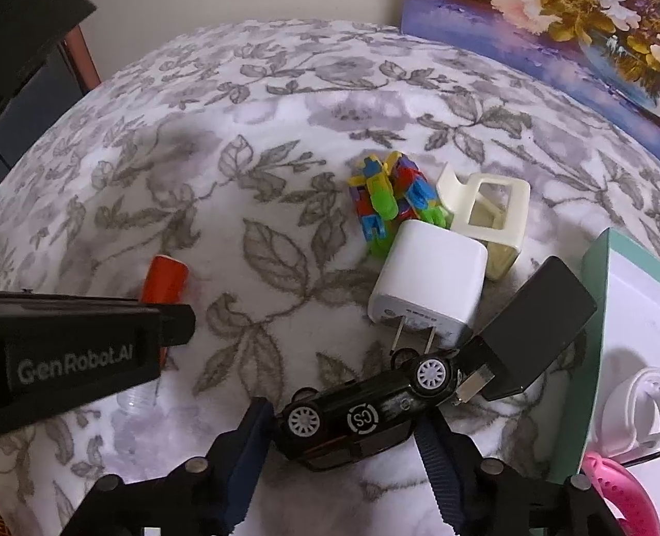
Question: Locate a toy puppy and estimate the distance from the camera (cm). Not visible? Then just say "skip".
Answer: skip

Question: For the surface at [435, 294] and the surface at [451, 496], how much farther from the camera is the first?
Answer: approx. 5cm

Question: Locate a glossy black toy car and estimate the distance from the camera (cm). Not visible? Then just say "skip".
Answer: [366, 416], 9cm

